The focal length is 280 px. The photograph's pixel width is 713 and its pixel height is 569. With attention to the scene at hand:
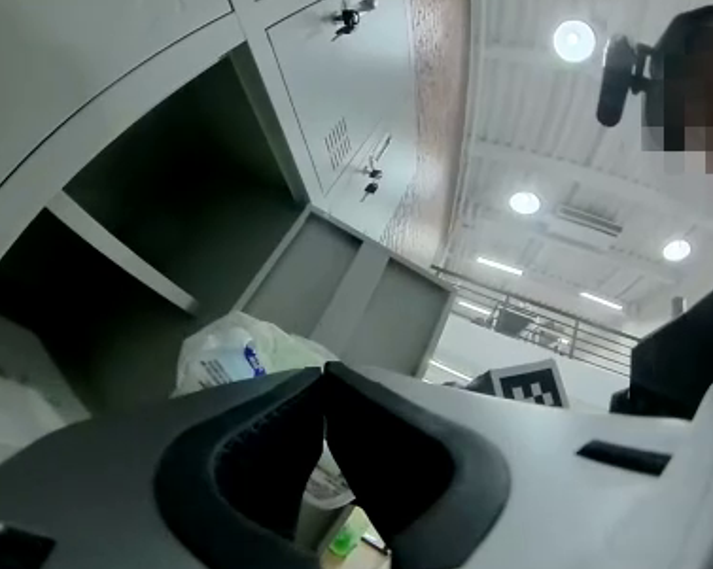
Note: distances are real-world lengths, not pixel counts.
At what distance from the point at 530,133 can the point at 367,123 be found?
4.445m

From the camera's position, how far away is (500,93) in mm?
3284

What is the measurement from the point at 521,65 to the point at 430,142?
2.102 metres

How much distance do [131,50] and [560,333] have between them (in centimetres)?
576.2

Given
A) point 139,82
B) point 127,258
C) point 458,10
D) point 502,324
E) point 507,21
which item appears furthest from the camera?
point 502,324

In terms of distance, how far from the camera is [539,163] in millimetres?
3711

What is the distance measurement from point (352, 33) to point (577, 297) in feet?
21.552

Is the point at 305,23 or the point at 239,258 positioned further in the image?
the point at 239,258

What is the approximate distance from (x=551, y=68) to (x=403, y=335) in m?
4.254

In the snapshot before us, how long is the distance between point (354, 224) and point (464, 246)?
5.991m

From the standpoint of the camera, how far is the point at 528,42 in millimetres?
2485

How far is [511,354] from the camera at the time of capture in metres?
4.563

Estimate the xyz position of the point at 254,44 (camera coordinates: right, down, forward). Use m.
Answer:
(-0.098, -0.235, 0.207)

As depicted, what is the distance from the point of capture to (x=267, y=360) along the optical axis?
0.195 metres

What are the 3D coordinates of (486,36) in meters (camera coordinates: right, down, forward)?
(1.798, -3.065, 2.680)

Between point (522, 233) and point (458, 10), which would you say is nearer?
point (458, 10)

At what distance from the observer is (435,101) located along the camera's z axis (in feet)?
7.224

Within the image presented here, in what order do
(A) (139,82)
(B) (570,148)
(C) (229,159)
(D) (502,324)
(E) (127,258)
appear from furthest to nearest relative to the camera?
(D) (502,324), (B) (570,148), (C) (229,159), (E) (127,258), (A) (139,82)

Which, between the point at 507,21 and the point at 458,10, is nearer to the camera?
the point at 458,10

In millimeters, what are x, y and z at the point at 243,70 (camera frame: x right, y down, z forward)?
(-116, -219, 227)

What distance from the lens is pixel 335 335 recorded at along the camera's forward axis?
14.87 inches

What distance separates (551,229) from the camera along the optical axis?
14.700 ft

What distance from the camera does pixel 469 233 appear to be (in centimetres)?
569.4
